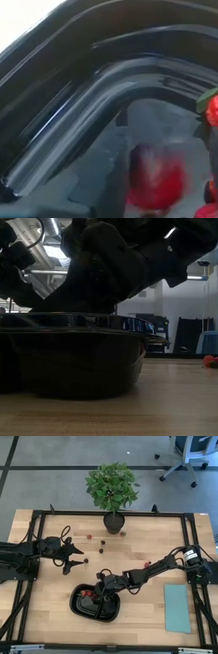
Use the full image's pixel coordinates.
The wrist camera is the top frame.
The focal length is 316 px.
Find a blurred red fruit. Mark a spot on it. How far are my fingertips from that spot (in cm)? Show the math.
Where the fingertips would meet: pixel (170, 153), depth ≈ 10.9 cm
Blurred red fruit: pixel (154, 178), depth ≈ 15.9 cm
Forward = object depth - fingertip depth = 15.9 - 10.9 = 5.0 cm
Right of the fingertips ≈ -0.3 cm
Down from the fingertips ≈ 2.1 cm
Total distance = √(forward² + right² + down²) = √(5.0² + (-0.3)² + 2.1²) = 5.4 cm
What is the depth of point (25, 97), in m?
0.158
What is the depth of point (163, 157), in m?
0.163
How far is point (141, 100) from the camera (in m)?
0.183
